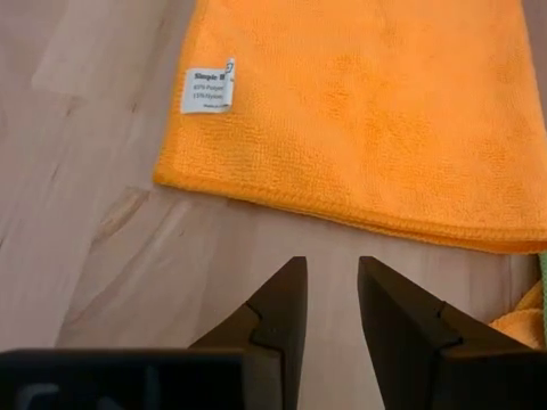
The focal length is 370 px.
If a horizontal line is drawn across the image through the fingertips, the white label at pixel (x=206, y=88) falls above it.
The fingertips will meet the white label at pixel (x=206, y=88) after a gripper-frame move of 53 millimetres left, 47 millimetres up and 75 millimetres forward.
